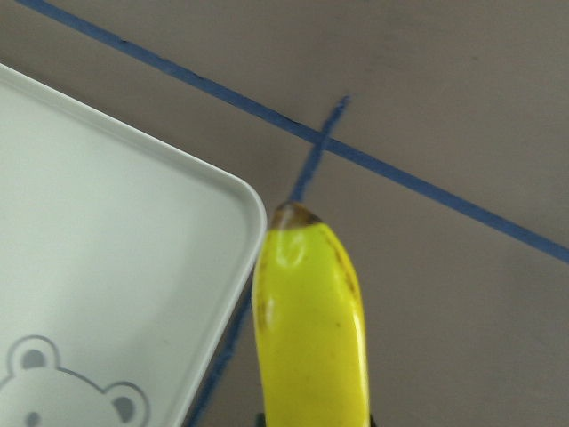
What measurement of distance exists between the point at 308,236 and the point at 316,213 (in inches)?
6.58

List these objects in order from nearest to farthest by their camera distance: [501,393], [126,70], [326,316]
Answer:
[326,316] < [501,393] < [126,70]

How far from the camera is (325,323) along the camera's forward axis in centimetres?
11.9

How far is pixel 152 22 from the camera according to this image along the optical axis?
1.027 feet

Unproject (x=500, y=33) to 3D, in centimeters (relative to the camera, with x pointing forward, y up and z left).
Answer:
(31.4, 13.9, -16.4)

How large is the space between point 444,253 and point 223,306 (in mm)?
158

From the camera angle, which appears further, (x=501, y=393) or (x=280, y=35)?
(x=280, y=35)

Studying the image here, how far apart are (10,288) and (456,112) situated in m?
0.342

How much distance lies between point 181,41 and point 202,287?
184mm

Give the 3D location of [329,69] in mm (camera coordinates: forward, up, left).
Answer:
(309, 109, -33)

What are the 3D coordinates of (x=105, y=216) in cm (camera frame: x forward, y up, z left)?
(29.1, 0.0, 12.7)

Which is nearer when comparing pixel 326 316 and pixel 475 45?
pixel 326 316

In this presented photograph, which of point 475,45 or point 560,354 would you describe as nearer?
point 560,354

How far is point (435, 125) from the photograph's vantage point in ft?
0.997

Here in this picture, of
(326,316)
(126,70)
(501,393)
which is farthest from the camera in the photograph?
(126,70)

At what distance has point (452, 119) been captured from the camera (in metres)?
0.304

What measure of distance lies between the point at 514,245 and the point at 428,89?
0.129 metres

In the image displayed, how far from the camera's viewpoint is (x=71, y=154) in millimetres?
297

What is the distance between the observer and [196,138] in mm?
301

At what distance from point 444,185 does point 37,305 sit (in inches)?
11.70

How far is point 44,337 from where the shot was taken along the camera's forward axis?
0.920 ft

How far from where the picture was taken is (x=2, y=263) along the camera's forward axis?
0.941 ft

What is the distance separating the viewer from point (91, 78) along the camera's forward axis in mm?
307
